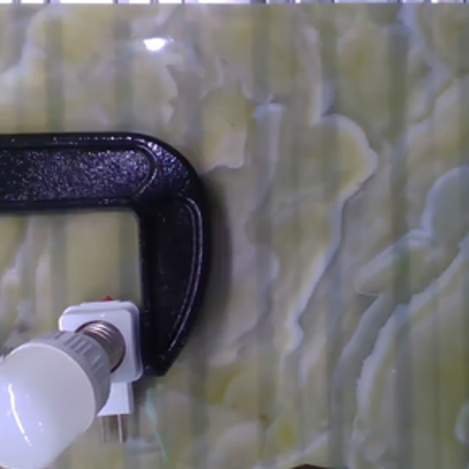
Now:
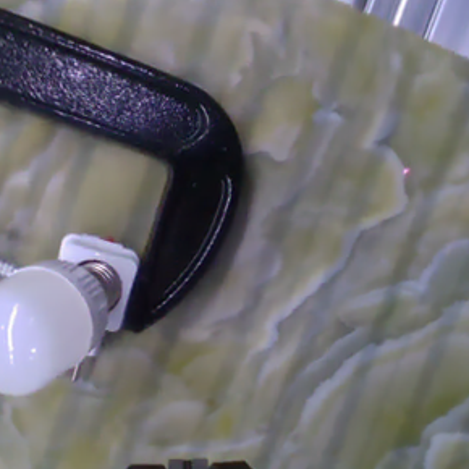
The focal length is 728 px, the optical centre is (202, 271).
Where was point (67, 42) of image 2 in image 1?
[7, 142]
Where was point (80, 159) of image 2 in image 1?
[56, 238]
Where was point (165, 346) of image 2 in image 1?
[198, 380]
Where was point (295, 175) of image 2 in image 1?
[258, 175]
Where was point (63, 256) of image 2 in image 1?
[62, 329]
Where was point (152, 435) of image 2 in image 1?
out of view
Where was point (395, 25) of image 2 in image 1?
[297, 2]
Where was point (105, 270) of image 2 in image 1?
[102, 328]
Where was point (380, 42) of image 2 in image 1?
[290, 24]
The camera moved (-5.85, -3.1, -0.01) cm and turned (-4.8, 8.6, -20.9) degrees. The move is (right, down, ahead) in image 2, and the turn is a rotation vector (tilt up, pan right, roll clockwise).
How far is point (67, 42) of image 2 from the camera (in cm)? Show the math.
In image 1: (7, 142)
Lens distortion: small
Without the rotation = (7, 142) rotated by (4.8, -8.6, 20.9) degrees = (-43, -15)
Parallax in x = -43 - 67 = -110 px
Pixels from centre = -43 - 202 = -245 px
Depth = (focal length * move right - pixels from centre * move ahead) / parallax = (728 * (-5.85) - (-245) * (-0.01)) / (-110) = (-4258.8 - 2.45) / (-110) = -4261.25 / (-110) = 38.7 cm
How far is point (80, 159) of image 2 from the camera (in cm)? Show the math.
In image 1: (56, 238)
Lens distortion: small
Without the rotation = (56, 238) rotated by (4.8, -8.6, 20.9) degrees = (-28, 102)
Parallax in x = -28 - 80 = -108 px
Pixels from centre = -28 - 202 = -230 px
Depth = (focal length * move right - pixels from centre * move ahead) / parallax = (728 * (-5.85) - (-230) * (-0.01)) / (-108) = (-4258.8 - 2.3) / (-108) = -4261.1 / (-108) = 39.5 cm
